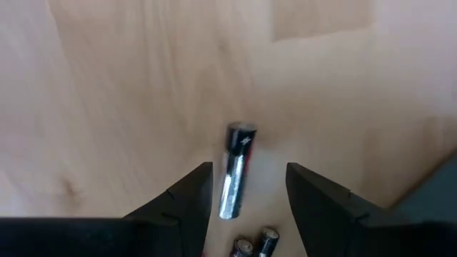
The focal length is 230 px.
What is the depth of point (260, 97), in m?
0.116
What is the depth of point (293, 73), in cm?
11.3
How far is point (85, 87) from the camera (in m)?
0.108
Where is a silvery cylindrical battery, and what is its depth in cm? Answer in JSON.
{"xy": [235, 172], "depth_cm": 11.9}
